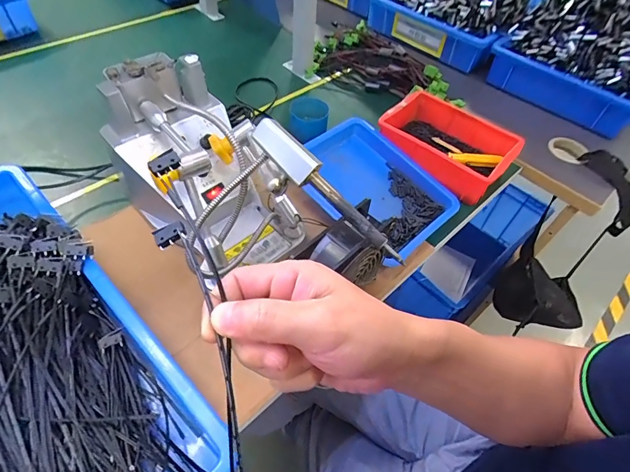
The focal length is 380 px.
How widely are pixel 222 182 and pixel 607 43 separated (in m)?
0.665

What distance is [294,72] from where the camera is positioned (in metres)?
0.752

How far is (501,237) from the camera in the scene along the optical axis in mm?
1291

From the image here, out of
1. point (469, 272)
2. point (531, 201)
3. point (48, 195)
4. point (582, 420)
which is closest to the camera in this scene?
point (582, 420)

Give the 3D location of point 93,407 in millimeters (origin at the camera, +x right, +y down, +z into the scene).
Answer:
(-194, 151, 332)

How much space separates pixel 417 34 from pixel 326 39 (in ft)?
0.657

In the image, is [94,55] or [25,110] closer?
[25,110]

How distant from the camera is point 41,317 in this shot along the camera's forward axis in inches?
13.43

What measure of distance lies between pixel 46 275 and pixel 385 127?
1.538ft

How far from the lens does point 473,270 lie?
1313mm

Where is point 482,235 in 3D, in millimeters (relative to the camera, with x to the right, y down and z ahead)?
(563, -3, 1278)

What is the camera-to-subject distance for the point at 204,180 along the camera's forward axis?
47.4 centimetres

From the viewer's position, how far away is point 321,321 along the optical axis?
0.207 metres

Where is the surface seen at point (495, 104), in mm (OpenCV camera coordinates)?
(397, -291, 834)

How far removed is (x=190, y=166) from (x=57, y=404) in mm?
235

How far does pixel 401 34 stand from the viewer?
33.67 inches

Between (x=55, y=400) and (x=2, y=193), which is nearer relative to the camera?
(x=55, y=400)

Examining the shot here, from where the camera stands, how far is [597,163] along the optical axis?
0.633m

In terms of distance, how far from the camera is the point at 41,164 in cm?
57.4

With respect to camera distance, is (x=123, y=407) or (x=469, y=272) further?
(x=469, y=272)

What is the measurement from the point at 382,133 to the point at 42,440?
1.748 ft

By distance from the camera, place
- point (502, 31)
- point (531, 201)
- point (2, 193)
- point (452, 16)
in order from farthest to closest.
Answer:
1. point (531, 201)
2. point (452, 16)
3. point (502, 31)
4. point (2, 193)

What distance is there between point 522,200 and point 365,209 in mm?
973
